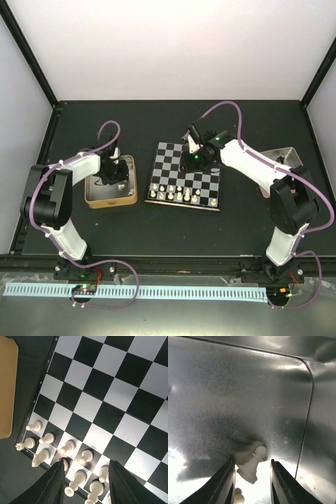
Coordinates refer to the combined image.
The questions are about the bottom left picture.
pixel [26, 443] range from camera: 213 millimetres
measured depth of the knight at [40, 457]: 199 millimetres
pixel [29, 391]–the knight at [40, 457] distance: 113 millimetres
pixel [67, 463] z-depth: 204 millimetres
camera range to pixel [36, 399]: 214 millimetres
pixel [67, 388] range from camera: 192 millimetres
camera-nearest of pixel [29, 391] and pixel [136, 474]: Pixel [136, 474]
